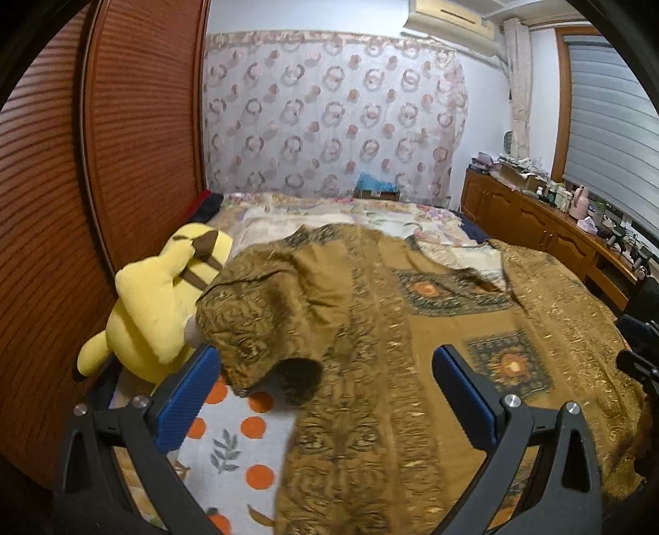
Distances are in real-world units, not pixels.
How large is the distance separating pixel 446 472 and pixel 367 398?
0.290 ft

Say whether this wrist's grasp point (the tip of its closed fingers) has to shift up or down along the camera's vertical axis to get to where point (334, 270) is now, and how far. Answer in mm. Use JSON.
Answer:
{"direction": "up", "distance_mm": 38}

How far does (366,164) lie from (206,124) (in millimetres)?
1416

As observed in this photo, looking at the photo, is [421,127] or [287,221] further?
[421,127]

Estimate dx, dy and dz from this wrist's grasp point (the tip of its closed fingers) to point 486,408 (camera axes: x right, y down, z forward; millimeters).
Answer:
(51, 8, -70)

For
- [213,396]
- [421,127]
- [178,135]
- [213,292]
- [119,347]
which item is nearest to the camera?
[213,396]

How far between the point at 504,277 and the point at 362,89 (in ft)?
6.42

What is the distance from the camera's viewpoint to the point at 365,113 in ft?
5.69

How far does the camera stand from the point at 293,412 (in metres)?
0.18

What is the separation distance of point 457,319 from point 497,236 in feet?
6.15

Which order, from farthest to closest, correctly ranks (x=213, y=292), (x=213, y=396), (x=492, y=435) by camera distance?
(x=213, y=292)
(x=213, y=396)
(x=492, y=435)

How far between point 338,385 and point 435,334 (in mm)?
121

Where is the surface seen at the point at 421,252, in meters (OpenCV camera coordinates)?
(0.149, -0.032, 0.374)

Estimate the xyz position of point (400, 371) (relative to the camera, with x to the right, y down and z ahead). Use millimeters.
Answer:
(62, 83, 196)

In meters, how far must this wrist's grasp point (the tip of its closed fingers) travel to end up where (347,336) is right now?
0.09

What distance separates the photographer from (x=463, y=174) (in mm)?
1991

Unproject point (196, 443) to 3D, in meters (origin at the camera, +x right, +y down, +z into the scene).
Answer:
(-0.102, 0.133, 0.145)

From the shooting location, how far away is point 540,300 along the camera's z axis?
27.8cm

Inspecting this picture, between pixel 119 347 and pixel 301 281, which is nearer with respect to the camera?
pixel 301 281

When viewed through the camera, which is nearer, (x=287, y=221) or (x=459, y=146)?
(x=287, y=221)

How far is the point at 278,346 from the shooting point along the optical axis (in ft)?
0.60

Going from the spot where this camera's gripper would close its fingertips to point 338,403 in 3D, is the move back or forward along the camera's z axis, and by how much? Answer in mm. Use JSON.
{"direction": "forward", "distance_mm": 39}

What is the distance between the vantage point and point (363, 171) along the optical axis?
2.00 meters

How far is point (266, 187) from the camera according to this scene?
2042 millimetres

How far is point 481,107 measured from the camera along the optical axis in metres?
1.60

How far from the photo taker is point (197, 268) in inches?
19.33

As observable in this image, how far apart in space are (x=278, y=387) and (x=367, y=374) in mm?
77
